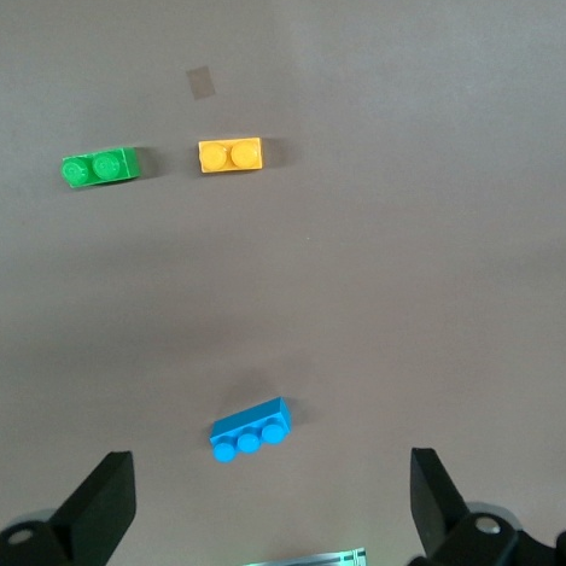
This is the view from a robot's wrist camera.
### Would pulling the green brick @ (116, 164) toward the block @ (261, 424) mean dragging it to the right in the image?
yes

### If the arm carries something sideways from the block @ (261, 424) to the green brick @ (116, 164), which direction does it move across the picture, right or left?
left

